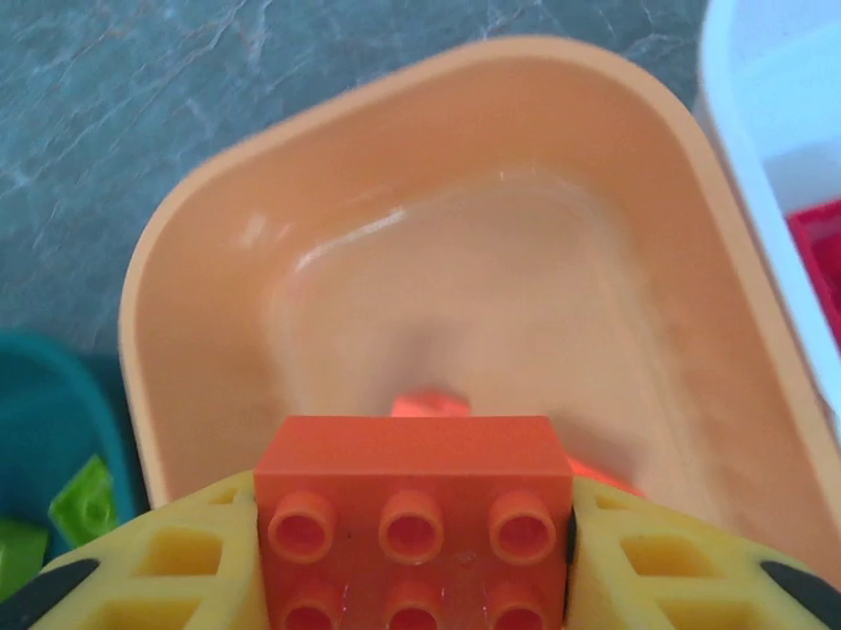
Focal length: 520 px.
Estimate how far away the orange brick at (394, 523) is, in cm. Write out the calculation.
Physical size ~ 4.4 cm
Opposite edges: (259, 523), (567, 523)
Size in the image = 567 - 259 = 308 px
Distance = focal length * physical size / size in the image = 520 * 4.4 / 308 = 7.4 cm
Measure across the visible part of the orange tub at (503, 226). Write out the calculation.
Physical size ~ 16.4 cm
Opposite edges: (139, 247), (785, 320)
Size in the image = sqrt((785 - 139)**2 + (320 - 247)**2) = 650 px
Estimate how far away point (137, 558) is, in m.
0.062
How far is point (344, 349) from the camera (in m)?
0.195
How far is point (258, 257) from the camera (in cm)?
17.5
